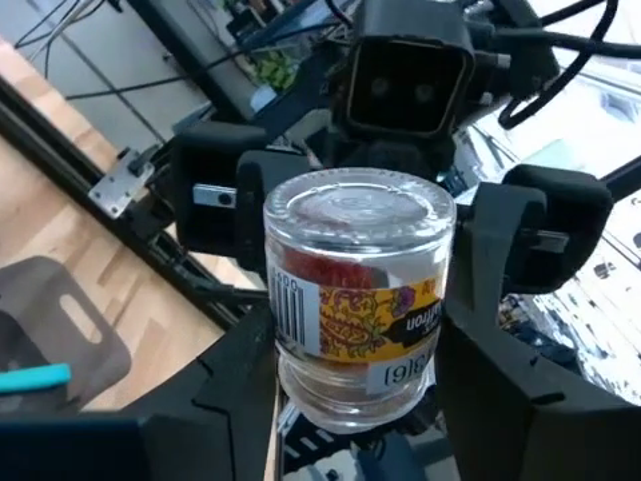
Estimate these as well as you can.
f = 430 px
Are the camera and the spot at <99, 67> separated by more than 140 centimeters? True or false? true
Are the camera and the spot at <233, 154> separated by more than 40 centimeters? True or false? false
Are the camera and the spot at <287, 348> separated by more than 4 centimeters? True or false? true
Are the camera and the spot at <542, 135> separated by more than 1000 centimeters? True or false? false
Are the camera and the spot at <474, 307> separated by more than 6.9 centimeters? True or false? true
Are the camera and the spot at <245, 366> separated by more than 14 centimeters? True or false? false
